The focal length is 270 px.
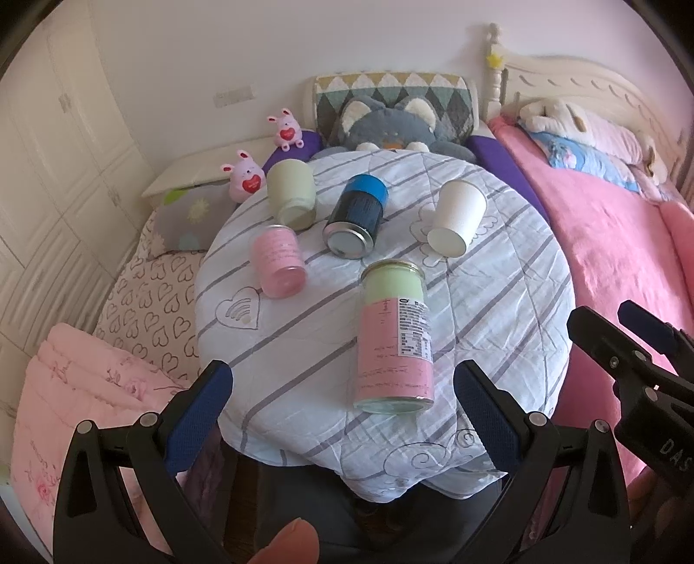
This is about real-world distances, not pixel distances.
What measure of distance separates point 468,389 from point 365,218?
248 mm

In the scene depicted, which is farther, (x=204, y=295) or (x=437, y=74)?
(x=437, y=74)

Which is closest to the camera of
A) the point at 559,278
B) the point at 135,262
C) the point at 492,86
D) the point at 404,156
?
the point at 559,278

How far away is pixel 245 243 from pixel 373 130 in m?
0.739

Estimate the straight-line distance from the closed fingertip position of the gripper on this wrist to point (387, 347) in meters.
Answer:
0.080

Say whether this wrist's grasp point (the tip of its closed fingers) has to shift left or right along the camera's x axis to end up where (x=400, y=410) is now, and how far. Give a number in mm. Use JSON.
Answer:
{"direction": "right", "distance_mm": 52}

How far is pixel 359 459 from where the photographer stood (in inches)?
8.19

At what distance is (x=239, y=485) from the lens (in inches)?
27.97

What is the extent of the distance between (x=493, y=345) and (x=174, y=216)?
1.287m

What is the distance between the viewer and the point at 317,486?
0.349 metres

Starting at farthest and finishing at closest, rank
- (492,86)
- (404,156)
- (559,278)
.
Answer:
(492,86), (404,156), (559,278)

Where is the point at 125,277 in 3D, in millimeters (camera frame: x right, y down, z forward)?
(-1125, -41, 1066)

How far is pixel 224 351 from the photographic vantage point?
0.934 ft

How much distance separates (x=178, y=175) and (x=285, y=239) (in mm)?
1420

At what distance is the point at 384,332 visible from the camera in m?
0.209

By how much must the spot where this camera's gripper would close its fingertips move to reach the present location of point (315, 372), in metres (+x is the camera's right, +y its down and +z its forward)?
(-0.025, 0.052, 0.126)

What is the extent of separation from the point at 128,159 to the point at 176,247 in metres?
1.086

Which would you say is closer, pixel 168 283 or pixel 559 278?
pixel 559 278

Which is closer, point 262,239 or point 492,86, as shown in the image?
point 262,239

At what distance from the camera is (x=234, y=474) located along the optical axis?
0.694 meters

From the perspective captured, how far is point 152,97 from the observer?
104.7 centimetres

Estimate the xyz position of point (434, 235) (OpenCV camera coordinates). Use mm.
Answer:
(113, -61, 306)

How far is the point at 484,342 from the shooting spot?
245 mm

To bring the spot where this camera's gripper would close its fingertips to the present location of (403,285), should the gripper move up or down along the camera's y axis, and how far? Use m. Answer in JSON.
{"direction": "up", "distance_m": 0.035}

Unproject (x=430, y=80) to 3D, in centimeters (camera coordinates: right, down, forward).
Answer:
(37.6, -85.4, 82.3)

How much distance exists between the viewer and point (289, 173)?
0.374m

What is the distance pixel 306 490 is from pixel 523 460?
421 mm
